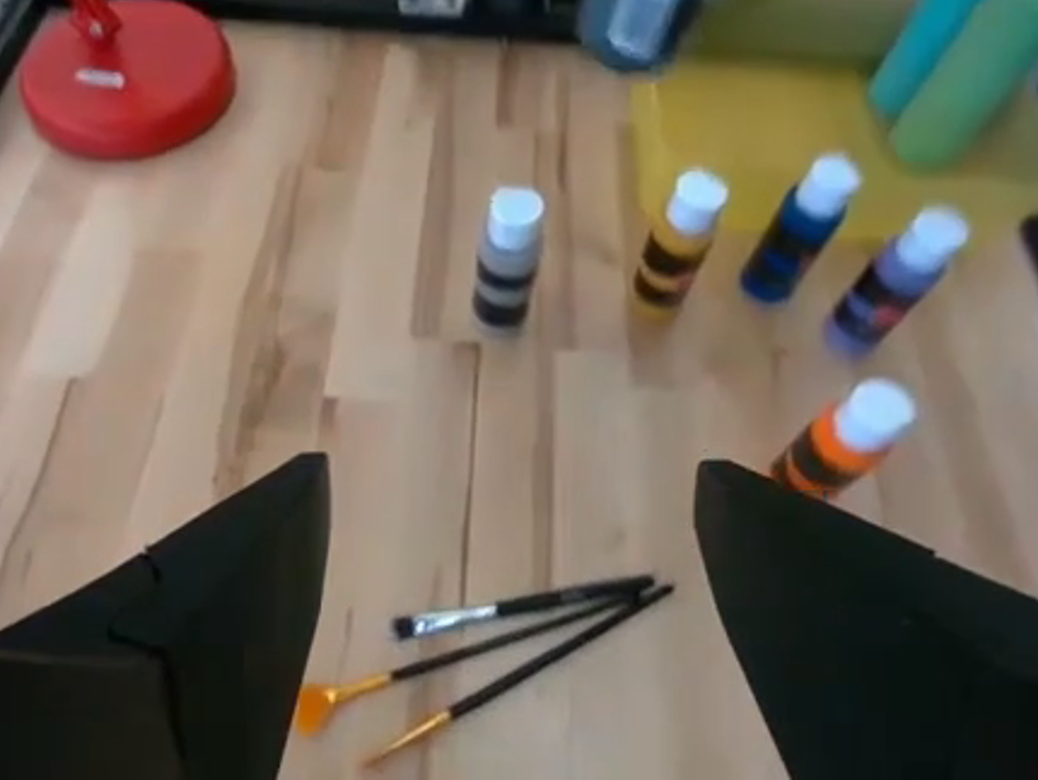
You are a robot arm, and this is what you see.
Set the gripper width for the white cap at (x=875, y=416): how wide is it? Tell me briefly. Somewhere near 3.4 centimeters.
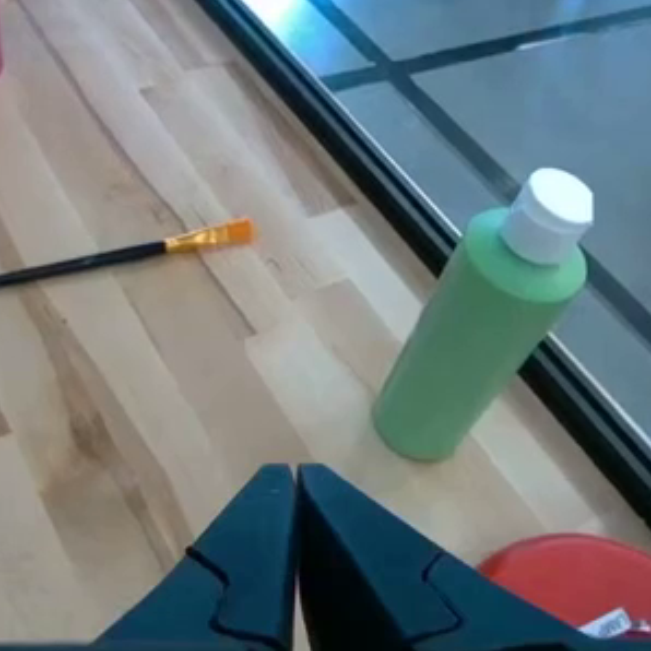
Set the gripper width for the green bottle at (x=514, y=271): how wide is it? Tell me briefly. Somewhere near 4.6 centimeters.
